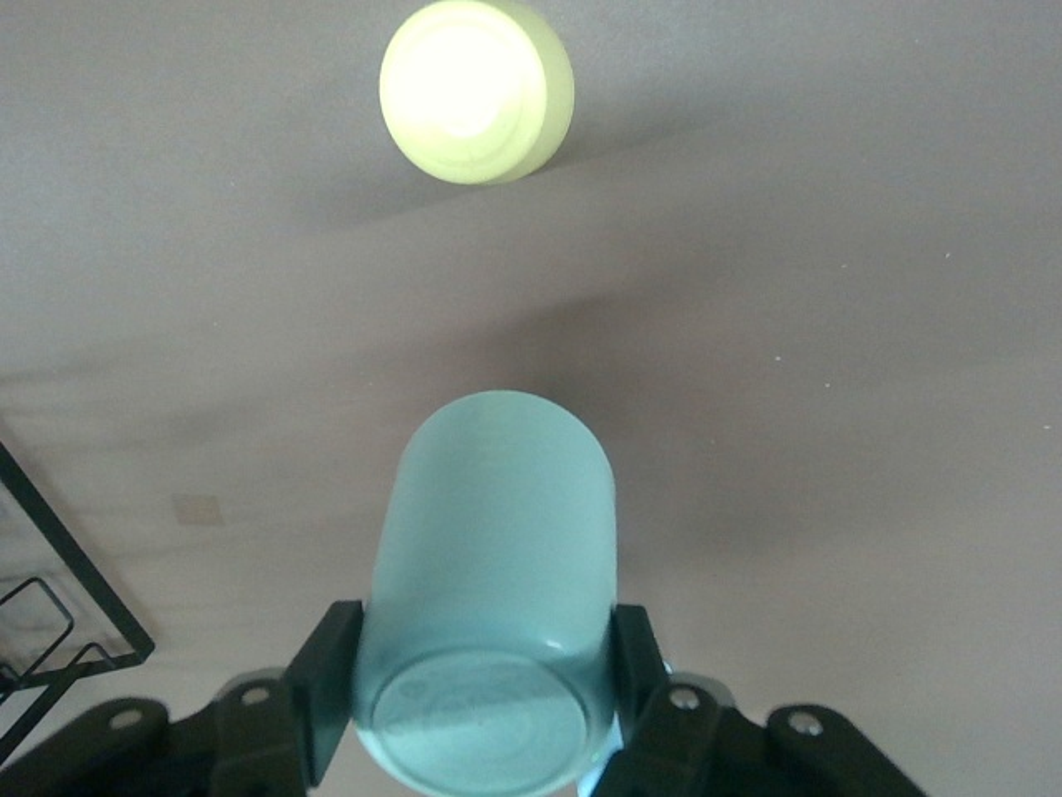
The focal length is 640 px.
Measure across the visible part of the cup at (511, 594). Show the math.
Real size ≈ 5.6 cm
Edges: (370, 590), (614, 597)
Size in pixels = √((614 - 370)² + (597 - 590)²) = 244 px
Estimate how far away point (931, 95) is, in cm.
28.0
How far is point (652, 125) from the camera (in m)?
0.290
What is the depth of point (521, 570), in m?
0.136
